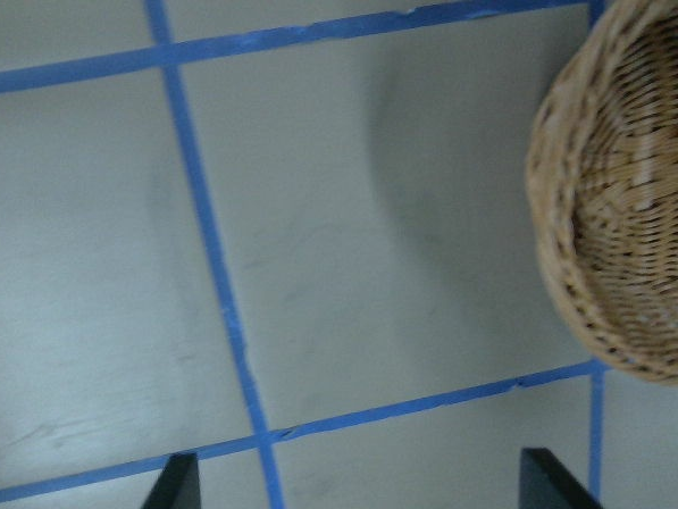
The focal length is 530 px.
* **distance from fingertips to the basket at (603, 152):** 24.7 cm
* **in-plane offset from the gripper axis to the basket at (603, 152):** right 15.4 cm, then up 11.0 cm
